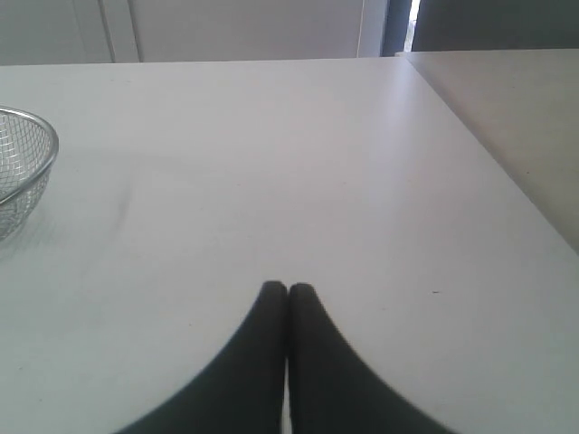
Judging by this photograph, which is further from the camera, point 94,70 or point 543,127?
point 94,70

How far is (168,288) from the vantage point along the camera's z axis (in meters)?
0.321

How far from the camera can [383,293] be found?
31.4 cm

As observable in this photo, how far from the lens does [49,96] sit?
59.0 centimetres

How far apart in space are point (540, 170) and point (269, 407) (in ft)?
1.537

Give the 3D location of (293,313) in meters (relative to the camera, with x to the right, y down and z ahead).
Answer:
(0.001, 0.024, 0.095)

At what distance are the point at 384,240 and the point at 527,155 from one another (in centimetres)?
23.0

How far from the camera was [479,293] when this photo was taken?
31.2cm

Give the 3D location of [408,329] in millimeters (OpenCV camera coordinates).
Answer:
(77, 85, 289)

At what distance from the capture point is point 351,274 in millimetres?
328

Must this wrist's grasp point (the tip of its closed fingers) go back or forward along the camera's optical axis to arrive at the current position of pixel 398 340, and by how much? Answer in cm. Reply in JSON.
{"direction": "forward", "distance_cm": 16.3}

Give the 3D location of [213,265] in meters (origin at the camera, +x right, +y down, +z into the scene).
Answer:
(-0.057, 0.051, 0.339)

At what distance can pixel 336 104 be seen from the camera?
0.558 metres

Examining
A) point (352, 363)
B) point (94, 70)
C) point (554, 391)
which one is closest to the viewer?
point (352, 363)

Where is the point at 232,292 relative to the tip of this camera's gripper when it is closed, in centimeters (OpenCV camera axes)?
(-3.9, 3.5, 19.7)

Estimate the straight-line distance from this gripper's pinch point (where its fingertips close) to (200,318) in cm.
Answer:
19.5

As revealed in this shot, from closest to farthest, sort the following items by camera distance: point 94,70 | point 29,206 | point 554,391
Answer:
point 554,391, point 29,206, point 94,70

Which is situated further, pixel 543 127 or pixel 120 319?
pixel 543 127

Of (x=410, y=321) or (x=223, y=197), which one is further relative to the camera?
(x=223, y=197)

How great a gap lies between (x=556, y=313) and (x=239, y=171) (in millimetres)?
287

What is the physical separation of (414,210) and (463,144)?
0.446 feet

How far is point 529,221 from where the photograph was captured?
37.3 cm

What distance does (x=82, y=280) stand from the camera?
0.331 metres

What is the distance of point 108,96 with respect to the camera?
58.6cm

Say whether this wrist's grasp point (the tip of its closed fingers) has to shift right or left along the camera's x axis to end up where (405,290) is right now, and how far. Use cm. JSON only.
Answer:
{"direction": "right", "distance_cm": 8.3}

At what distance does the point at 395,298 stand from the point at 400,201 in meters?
0.114

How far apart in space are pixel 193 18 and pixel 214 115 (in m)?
0.380
